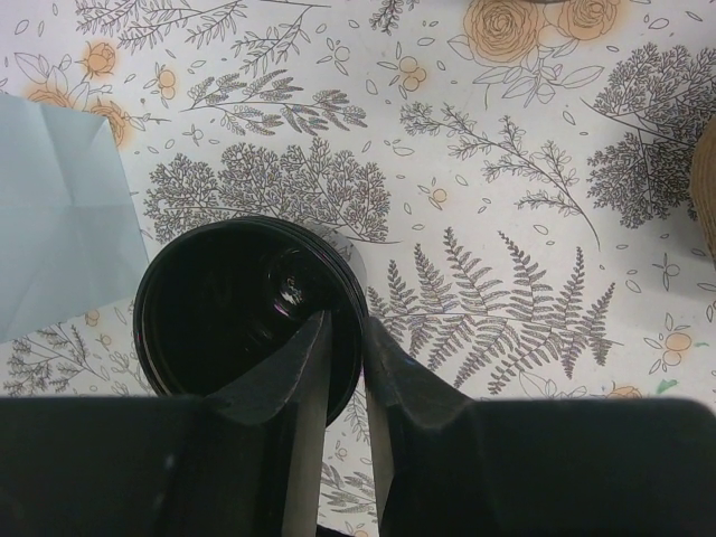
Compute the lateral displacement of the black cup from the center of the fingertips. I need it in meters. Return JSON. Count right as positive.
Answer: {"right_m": -0.058}
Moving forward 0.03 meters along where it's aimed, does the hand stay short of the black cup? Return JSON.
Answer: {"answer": true}
